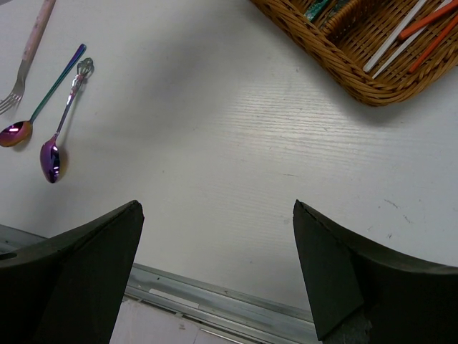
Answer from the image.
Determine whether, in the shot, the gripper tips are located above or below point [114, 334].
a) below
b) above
b
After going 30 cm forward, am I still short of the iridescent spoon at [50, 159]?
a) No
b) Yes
a
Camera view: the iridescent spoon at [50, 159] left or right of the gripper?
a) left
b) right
a
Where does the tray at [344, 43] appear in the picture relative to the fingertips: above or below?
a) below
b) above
b
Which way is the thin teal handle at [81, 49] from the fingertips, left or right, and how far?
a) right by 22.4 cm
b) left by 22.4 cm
b
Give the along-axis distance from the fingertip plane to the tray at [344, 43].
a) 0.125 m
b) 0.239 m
b
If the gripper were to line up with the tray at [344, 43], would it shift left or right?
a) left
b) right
b
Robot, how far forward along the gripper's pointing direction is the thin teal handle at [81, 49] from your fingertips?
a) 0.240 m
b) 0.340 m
b
